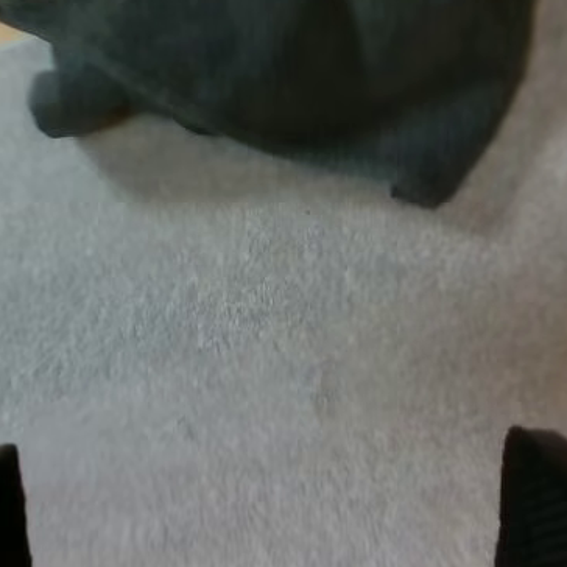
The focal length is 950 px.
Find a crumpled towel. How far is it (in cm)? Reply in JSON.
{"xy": [307, 35], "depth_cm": 44.3}
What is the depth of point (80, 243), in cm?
49.7
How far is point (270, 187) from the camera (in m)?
0.481
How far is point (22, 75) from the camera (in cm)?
56.0
